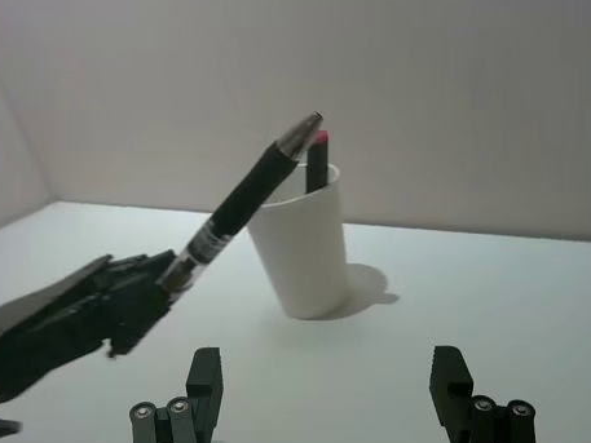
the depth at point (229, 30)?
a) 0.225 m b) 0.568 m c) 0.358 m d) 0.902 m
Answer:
b
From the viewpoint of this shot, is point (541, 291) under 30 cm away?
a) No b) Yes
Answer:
a
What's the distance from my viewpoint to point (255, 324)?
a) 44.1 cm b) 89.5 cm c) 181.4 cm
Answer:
a
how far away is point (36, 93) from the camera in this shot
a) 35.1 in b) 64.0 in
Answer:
a
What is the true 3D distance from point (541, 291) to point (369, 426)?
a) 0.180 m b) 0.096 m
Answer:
a
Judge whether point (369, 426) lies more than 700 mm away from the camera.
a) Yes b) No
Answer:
b
